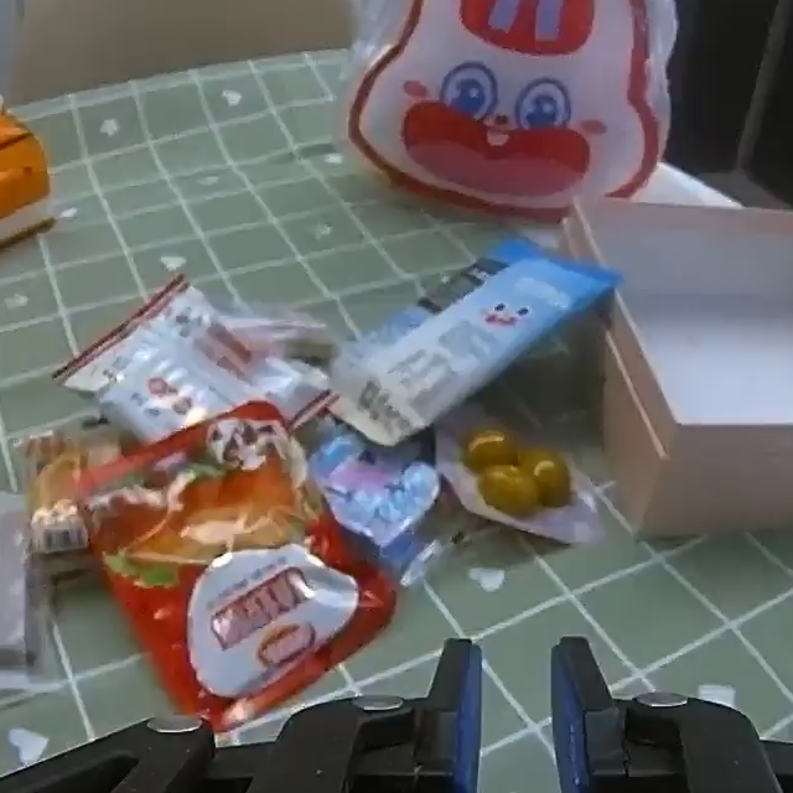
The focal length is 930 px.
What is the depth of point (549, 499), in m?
0.420
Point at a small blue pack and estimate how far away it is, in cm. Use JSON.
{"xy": [372, 485], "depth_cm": 40.0}
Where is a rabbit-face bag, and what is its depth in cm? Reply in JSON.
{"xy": [516, 65], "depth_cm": 54.5}
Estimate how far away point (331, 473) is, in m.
0.402
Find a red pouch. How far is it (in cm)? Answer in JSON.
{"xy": [244, 558], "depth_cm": 34.7}
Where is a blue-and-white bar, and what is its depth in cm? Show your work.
Pixel: (472, 336)
Edge pixels: (336, 418), (581, 263)
Size in pixels = √((581 - 336)² + (418 - 263)²) = 290 px
Physical size ≈ 14.4 cm
Distance from the camera = focal length × physical size / size in pixels = 930 × 14.4 / 290 = 46.2 cm
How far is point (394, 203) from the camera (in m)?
0.613
